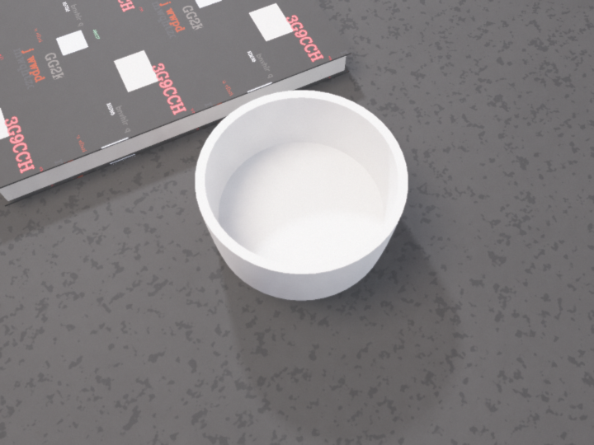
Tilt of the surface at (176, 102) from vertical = 90°
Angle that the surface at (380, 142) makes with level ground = 88°
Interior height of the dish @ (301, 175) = 31 millimeters
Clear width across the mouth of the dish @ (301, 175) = 77 millimeters
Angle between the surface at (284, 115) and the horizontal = 87°
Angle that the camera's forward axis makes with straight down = 26°
